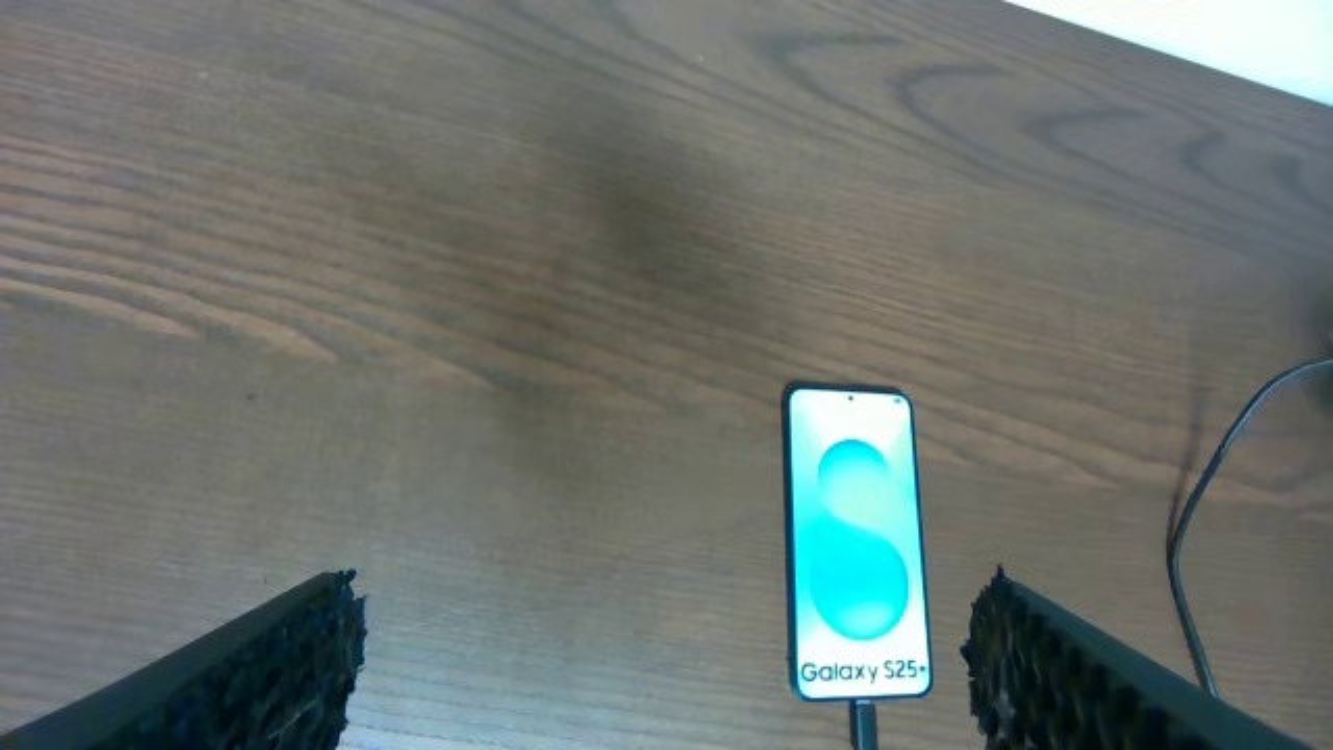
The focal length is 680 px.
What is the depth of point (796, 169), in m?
0.414
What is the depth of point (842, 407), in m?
0.370
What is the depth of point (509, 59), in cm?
38.6
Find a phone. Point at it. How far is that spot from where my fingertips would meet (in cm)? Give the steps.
Where the fingertips would meet: at (665, 614), depth ≈ 9.5 cm
Phone: at (859, 617), depth ≈ 34.2 cm
Forward = object depth - fingertip depth = 34.2 - 9.5 = 24.7 cm
Right of the fingertips ≈ 9.6 cm
Down from the fingertips ≈ 8.9 cm
Total distance = sqrt(forward^2 + right^2 + down^2) = sqrt(24.7^2 + 9.6^2 + 8.9^2) = 28.0 cm
